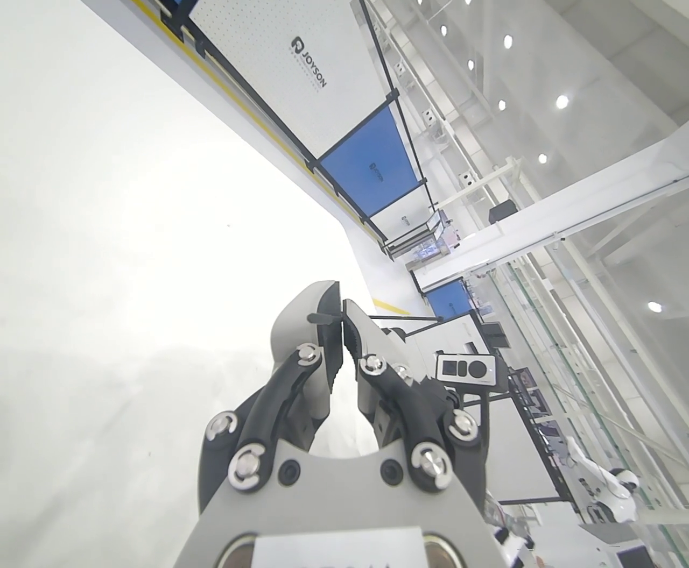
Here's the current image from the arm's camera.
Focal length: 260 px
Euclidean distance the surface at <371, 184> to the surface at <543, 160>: 267 cm
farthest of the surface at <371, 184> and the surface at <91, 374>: the surface at <371, 184>
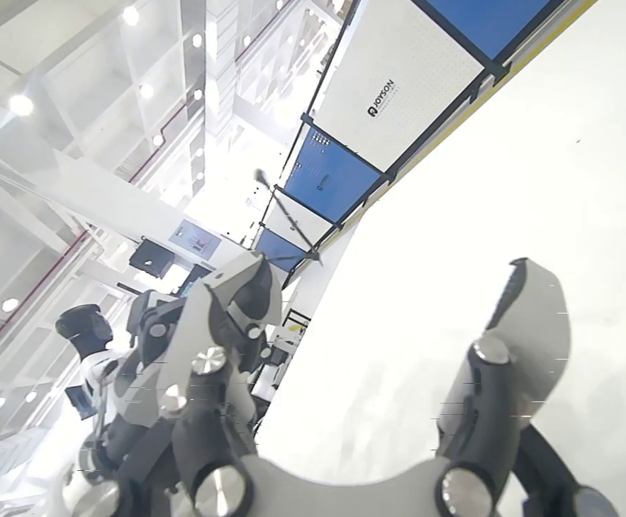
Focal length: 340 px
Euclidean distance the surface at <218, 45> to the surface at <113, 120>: 203 cm
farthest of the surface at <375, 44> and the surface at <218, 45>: the surface at <218, 45>
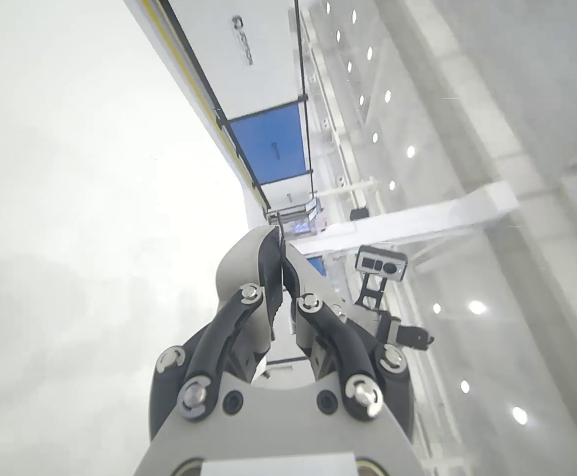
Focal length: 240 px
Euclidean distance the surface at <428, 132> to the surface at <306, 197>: 219 cm
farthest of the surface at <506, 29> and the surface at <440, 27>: the surface at <440, 27>
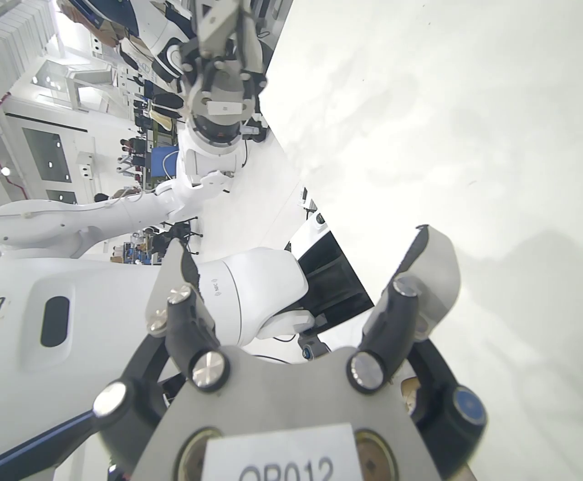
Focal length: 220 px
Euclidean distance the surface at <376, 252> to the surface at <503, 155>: 16 cm
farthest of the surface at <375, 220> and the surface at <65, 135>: the surface at <65, 135>
